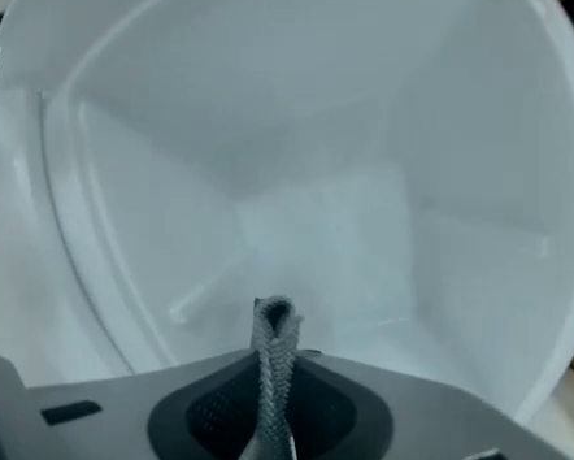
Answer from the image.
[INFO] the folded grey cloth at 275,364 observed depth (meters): 0.08
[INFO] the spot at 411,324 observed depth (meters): 0.20
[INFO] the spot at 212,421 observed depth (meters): 0.05
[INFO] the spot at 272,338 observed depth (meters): 0.09
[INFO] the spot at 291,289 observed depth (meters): 0.22
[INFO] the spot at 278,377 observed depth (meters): 0.08
